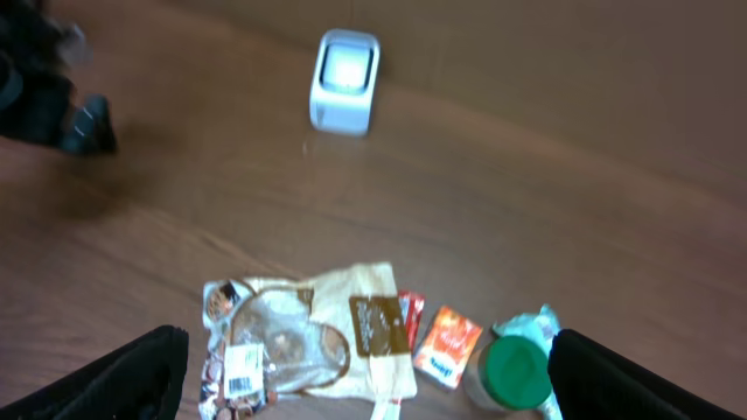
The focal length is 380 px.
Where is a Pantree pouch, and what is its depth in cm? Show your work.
Position in the image: (309, 337)
Opposite edges: (209, 351), (404, 329)
Size in pixels = √((404 - 209)² + (351 - 329)²) = 196 px
Physical size ≈ 21.7 cm
Depth = focal length · physical size / size in pixels = 380 · 21.7 / 196 = 42.1 cm
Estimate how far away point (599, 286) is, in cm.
48.7
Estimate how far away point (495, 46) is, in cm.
53.0
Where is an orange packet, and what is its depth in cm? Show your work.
Position in the image: (441, 355)
Opposite edges: (433, 375), (463, 318)
Size in pixels = √((463 - 433)² + (375 - 318)²) = 64 px
Physical size ≈ 7.2 cm
Depth = focal length · physical size / size in pixels = 380 · 7.2 / 64 = 42.8 cm
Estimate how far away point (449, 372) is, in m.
0.404
